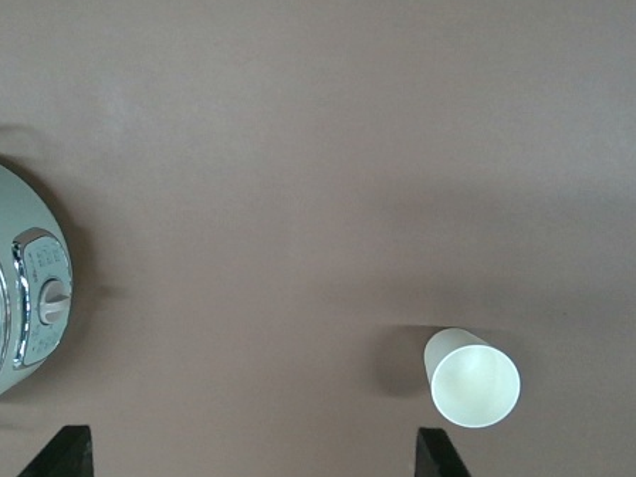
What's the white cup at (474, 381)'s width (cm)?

approx. 8.6 centimetres

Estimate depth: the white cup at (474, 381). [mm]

approx. 479 millimetres

